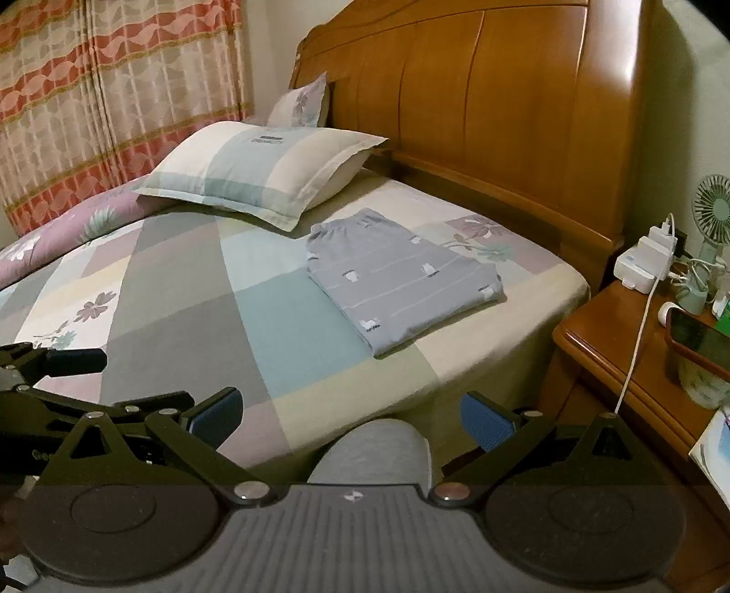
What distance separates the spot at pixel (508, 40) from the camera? 43.7 cm.
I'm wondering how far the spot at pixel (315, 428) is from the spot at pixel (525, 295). 32.8 cm.
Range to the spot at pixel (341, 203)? 76.1 cm.
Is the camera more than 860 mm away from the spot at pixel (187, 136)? Yes.
